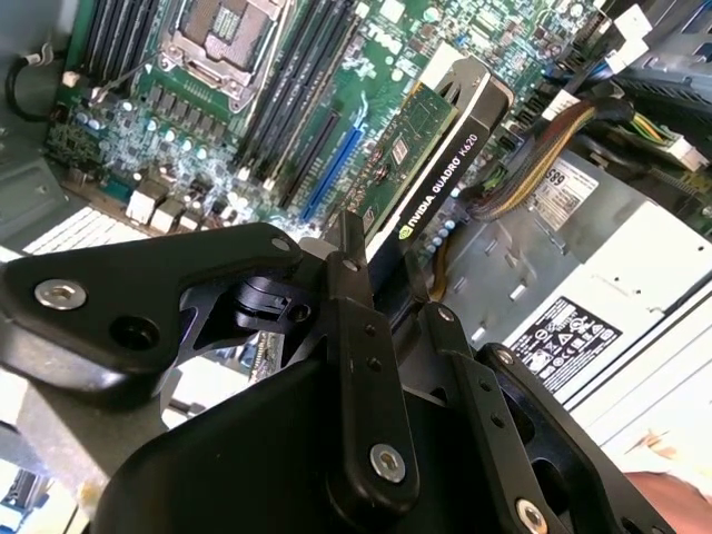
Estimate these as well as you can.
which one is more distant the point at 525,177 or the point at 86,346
The point at 525,177
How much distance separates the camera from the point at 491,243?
32.9 cm
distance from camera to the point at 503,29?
31.0 cm
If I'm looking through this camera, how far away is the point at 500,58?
31.9 cm
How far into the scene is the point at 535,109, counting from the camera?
32.6 cm
